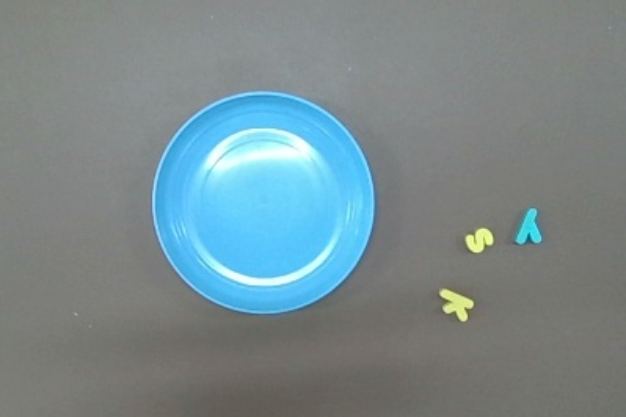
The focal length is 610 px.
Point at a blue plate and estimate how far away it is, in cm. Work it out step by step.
Position in the image: (264, 192)
Edge pixels: (152, 203), (374, 203)
Size in the image = 374 − 152 = 222 px
Real size ≈ 19.7 cm
Depth = focal length × real size ÷ size in the image = 610 × 19.7 ÷ 222 = 54.1 cm
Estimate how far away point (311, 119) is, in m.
0.540
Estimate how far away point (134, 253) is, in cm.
57.2
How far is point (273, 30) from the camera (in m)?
0.545
